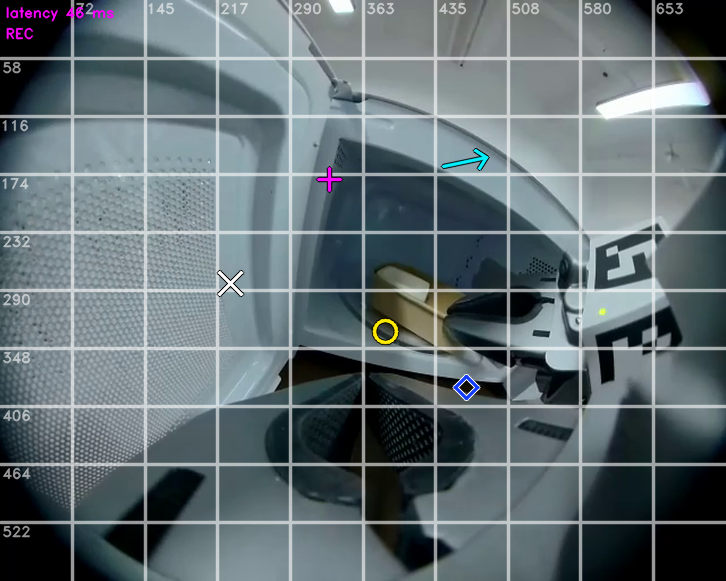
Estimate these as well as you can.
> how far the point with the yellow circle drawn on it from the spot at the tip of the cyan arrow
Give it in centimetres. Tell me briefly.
It's about 20.0 cm.
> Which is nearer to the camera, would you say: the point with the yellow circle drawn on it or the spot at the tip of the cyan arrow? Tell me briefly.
The spot at the tip of the cyan arrow is nearer the lens.
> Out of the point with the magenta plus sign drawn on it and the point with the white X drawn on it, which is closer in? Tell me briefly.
Looks like the point with the white X drawn on it.
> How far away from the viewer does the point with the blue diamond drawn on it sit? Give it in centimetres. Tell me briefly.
Its depth is about 21.7 cm.
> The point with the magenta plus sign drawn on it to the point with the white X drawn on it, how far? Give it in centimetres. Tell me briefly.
roughly 9.2 cm
